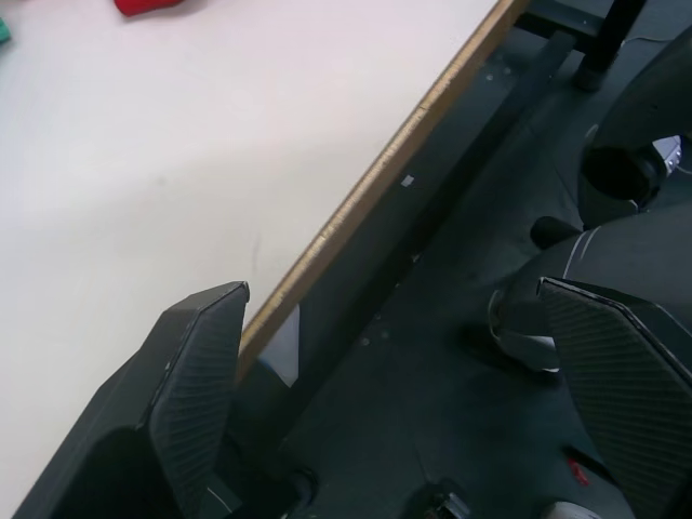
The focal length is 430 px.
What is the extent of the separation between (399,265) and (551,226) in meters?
0.31

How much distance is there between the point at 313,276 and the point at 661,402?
0.340 ft

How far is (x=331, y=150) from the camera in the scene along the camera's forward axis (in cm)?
15.6

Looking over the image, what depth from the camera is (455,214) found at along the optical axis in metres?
0.91

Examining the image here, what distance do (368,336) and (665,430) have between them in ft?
2.69

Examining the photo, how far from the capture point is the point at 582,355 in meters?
0.09

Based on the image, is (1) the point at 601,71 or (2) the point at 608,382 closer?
(2) the point at 608,382

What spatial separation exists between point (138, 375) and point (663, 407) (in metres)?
0.08

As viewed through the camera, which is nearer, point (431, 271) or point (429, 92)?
point (429, 92)

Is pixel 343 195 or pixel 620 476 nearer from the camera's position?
pixel 620 476

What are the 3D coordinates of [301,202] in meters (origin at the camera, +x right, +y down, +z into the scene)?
(-0.016, -0.020, 0.151)

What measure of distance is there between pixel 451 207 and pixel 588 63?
417 millimetres

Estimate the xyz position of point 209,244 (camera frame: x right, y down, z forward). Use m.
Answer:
(-0.049, -0.005, 0.153)

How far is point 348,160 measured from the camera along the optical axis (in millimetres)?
154

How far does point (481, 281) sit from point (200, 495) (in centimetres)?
83.6

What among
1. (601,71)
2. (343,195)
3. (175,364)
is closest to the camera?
(175,364)

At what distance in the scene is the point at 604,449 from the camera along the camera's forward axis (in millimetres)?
77

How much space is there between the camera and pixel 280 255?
0.478 ft

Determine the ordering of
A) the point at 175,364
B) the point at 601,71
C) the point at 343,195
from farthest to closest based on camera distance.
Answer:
the point at 601,71, the point at 343,195, the point at 175,364

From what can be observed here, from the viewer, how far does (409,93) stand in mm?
158

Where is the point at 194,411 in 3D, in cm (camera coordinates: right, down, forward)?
(-2.4, 2.4, 6.7)

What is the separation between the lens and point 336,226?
14.8 cm

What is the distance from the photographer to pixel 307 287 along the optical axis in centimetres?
14.8
